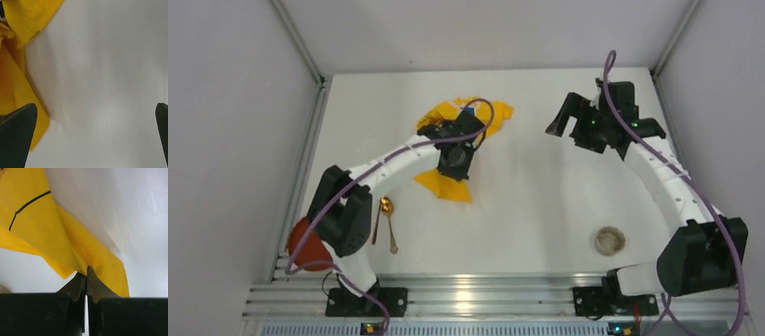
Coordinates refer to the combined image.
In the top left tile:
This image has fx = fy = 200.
how far r the fingers from the cloth seen at <9, 20>
0.307 m away.
